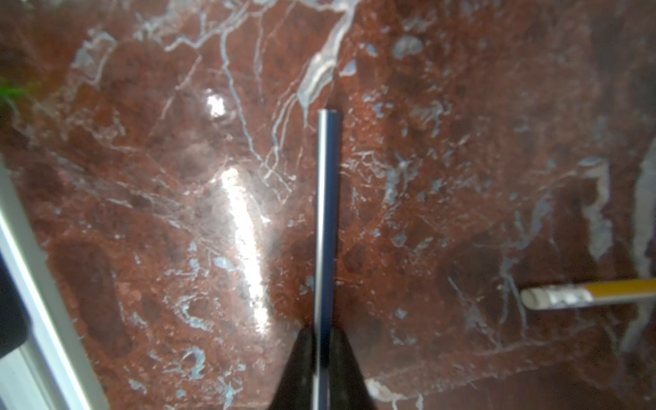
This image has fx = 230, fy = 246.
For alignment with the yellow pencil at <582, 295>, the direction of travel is right.
